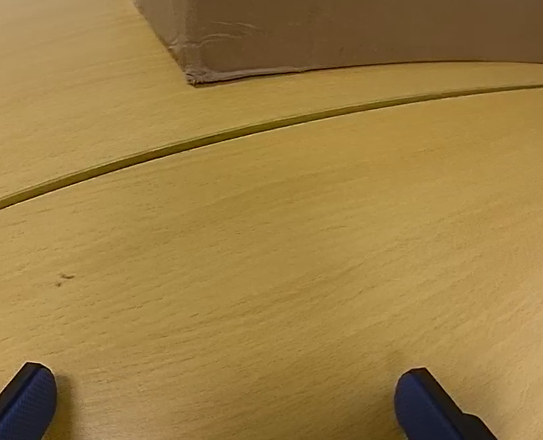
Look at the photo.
Q1. Compute the depth of the point at column 408, row 120 in camera coordinates.
A1. ~252 mm

Q2. Measure the point at column 15, row 61 to the point at column 522, row 61, straight line.
A2. ~499 mm

Q3. Relative to the point at column 390, row 328, how far back does the point at column 15, row 61 sit?
A3. ~106 mm

Q4. Is it the point at column 499, row 215 or the point at column 2, row 20 that's closer to the camera?
A4. the point at column 499, row 215

Q5. Depth of the point at column 522, row 61 from the viewer?
A5. ~362 mm

Q6. What's the depth of the point at column 229, row 127 in this frame?
A6. ~224 mm

Q7. Please determine how far apart the point at column 2, row 20 and the point at column 408, row 120 are.
A7. ~411 mm

